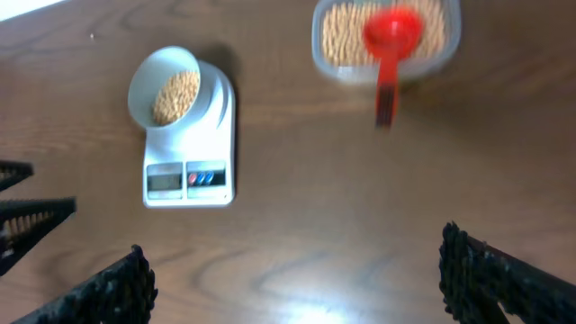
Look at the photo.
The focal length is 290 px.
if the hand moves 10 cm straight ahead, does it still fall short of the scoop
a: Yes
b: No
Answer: a
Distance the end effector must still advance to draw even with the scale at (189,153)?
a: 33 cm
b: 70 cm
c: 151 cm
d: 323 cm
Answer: a
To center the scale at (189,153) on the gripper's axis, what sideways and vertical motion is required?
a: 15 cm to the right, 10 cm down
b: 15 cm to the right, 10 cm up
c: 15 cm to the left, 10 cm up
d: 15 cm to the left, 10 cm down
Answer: d
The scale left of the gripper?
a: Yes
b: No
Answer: a
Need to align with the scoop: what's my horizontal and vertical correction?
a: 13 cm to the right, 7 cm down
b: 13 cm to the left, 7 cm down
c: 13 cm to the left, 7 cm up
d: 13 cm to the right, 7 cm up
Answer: d
